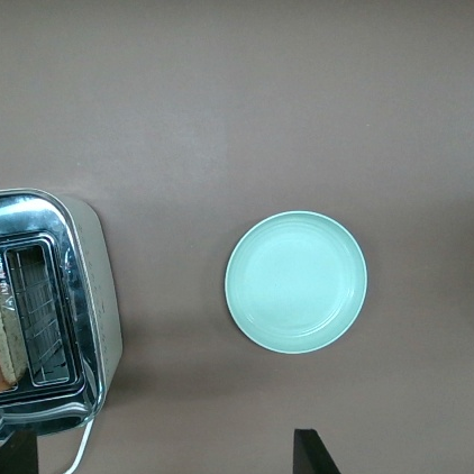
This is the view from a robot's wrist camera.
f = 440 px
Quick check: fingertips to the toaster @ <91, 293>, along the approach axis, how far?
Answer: Looking down the gripper's axis, the fingertips are behind the toaster @ <91, 293> by 10.8 in.
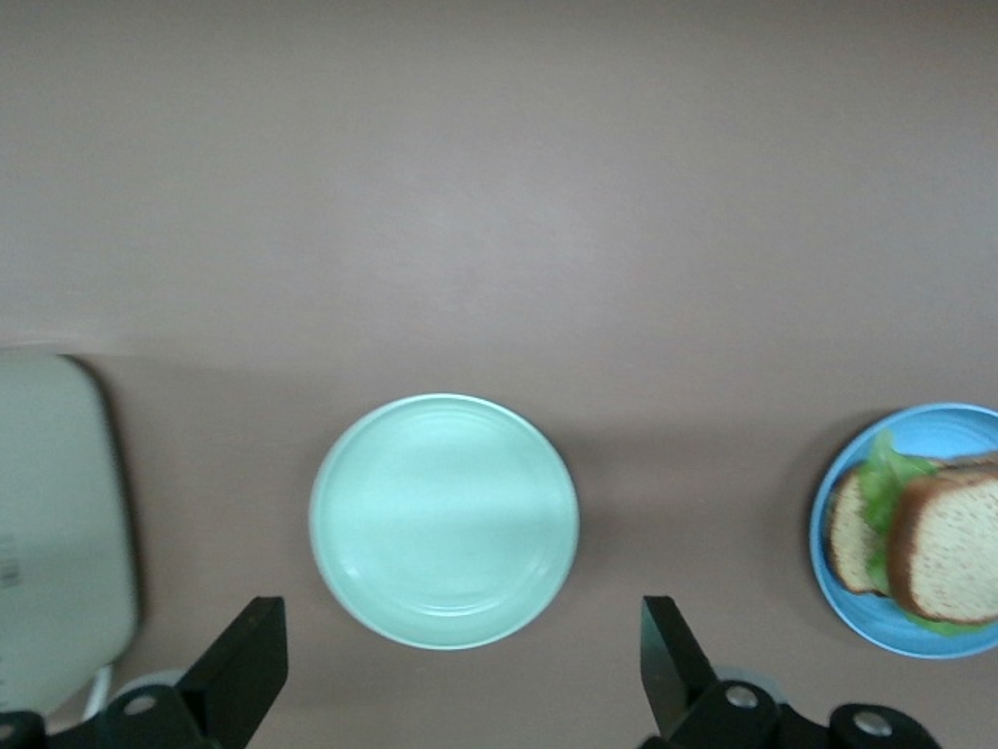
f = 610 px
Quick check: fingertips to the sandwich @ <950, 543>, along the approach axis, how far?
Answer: Looking down the gripper's axis, the fingertips are behind the sandwich @ <950, 543> by 9.5 in.
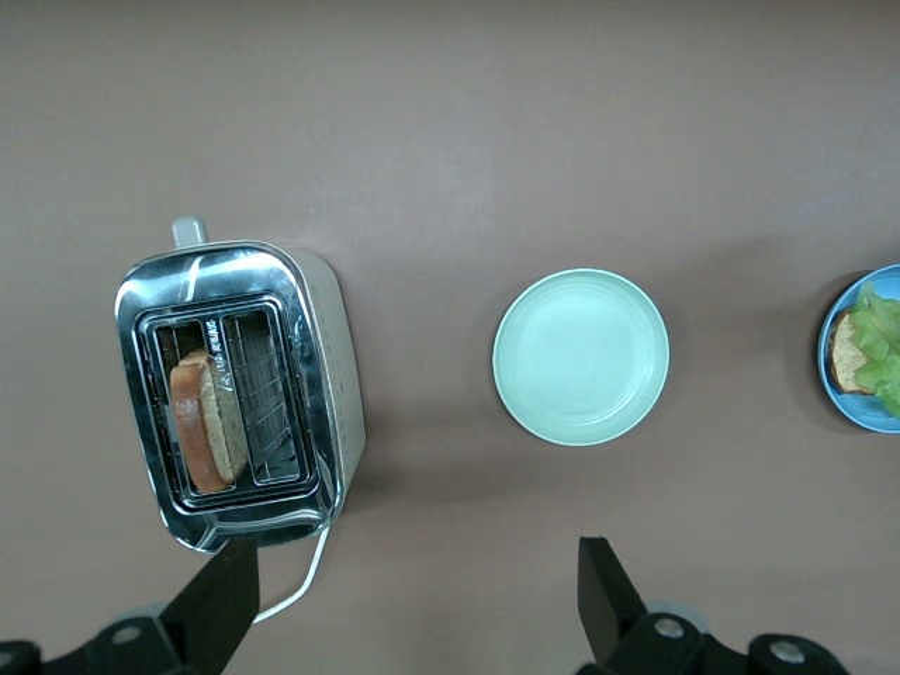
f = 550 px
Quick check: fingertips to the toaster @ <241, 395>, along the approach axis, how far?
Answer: Looking down the gripper's axis, the fingertips are behind the toaster @ <241, 395> by 10.9 in.
